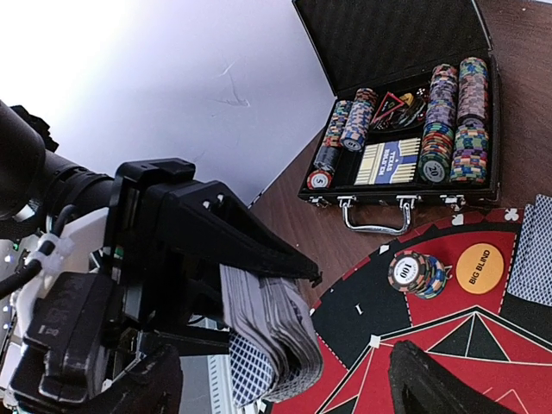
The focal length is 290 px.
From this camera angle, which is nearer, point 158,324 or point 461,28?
point 158,324

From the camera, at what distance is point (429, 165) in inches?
11.54

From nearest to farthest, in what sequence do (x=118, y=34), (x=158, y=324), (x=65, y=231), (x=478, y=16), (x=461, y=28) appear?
(x=65, y=231), (x=158, y=324), (x=478, y=16), (x=461, y=28), (x=118, y=34)

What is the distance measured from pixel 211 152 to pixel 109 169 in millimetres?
249

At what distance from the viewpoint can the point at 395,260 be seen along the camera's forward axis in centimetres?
26.6

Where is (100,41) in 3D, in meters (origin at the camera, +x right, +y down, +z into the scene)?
(-0.345, -0.312, 0.430)

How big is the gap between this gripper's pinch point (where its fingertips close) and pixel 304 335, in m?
0.013

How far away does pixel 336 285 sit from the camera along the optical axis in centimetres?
35.5

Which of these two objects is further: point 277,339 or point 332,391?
point 332,391

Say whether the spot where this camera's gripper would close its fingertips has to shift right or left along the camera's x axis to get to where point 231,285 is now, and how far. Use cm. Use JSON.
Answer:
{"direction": "left", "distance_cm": 2.1}

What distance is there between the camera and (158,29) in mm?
450

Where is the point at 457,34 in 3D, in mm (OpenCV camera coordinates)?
(242, -231, 303)

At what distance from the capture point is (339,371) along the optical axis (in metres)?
0.288

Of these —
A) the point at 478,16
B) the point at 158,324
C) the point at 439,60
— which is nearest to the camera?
the point at 158,324

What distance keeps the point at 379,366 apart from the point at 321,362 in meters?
0.203

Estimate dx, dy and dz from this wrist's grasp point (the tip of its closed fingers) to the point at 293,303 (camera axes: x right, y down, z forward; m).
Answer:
(0.004, -0.015, 0.022)

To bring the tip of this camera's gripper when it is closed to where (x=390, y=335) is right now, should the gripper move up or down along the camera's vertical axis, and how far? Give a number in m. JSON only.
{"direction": "down", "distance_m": 0.080}

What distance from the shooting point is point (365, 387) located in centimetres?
25.4

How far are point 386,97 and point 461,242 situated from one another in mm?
254

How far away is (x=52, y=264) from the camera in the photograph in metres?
0.076

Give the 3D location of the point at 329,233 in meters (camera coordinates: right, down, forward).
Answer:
(0.070, 0.042, 0.416)

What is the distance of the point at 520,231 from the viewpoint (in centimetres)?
20.7

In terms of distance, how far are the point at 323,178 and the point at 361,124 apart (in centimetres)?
10.3

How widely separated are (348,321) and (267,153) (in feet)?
1.447

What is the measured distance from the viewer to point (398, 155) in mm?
345

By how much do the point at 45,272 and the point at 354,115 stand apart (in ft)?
1.408
